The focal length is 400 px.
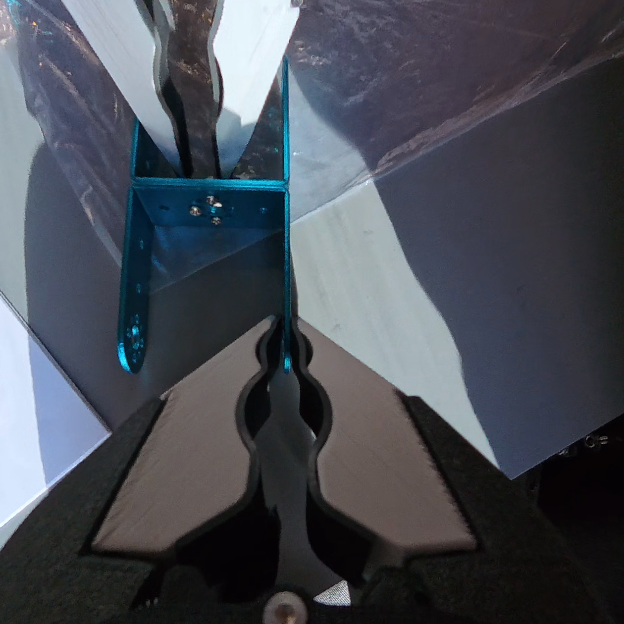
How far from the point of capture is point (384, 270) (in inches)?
6.66

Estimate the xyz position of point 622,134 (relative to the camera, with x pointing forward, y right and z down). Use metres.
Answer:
(0.204, 0.142, -0.078)

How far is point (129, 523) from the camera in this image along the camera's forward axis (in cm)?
6.1

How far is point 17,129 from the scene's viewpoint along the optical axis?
0.171 metres

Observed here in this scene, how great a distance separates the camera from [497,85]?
0.673ft

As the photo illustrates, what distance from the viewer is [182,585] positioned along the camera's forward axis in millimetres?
52

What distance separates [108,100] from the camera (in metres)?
0.180

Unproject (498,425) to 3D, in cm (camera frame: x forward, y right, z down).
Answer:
(15.3, 7.1, 4.5)

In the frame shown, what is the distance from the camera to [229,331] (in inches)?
6.05

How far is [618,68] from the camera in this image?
0.216 metres

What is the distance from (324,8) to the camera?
208 millimetres

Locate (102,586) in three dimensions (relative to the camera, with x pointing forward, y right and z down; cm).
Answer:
(5.2, -3.1, 4.0)
